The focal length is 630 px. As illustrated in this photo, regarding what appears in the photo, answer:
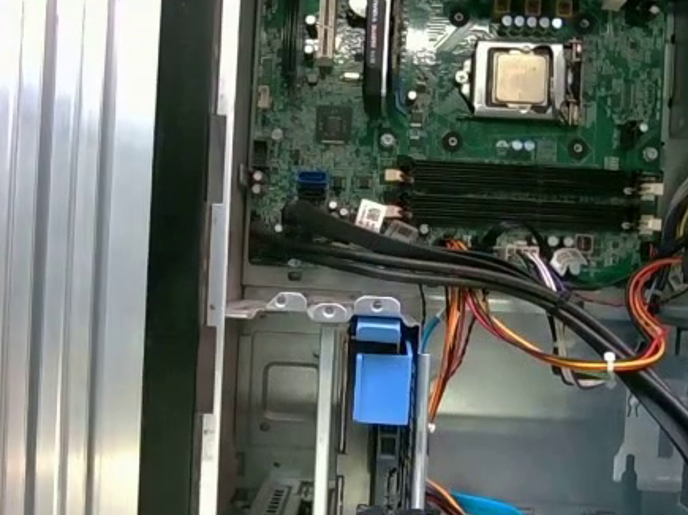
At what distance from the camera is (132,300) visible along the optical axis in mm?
396

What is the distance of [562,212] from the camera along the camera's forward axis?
1.205 ft

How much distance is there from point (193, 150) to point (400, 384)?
0.113 m

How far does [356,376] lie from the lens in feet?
0.761

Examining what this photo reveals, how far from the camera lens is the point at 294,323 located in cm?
38.9

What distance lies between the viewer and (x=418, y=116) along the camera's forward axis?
0.377 m

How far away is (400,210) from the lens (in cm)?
36.2

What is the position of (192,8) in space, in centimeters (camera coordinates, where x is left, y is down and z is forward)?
(5.3, -8.7, 22.3)

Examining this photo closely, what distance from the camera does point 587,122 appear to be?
1.229 feet

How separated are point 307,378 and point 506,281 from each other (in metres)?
0.145

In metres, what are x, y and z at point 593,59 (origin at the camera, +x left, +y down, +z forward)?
(-0.150, -0.119, 0.376)

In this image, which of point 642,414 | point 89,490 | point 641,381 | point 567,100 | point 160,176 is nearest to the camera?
point 160,176

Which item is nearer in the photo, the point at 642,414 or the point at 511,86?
the point at 642,414

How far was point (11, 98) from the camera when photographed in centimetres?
40.4

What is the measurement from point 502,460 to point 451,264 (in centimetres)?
15.4

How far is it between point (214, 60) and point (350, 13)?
17.4 centimetres

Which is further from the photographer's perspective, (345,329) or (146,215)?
(146,215)

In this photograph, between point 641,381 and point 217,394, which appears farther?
point 641,381

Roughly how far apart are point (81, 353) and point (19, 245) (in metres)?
0.079

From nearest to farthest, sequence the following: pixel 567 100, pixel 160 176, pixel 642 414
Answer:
pixel 160 176
pixel 642 414
pixel 567 100

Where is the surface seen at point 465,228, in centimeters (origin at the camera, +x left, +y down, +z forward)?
(-7.2, -1.7, 37.1)

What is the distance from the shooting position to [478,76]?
0.374 meters

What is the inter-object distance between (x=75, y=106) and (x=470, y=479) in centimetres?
34.4
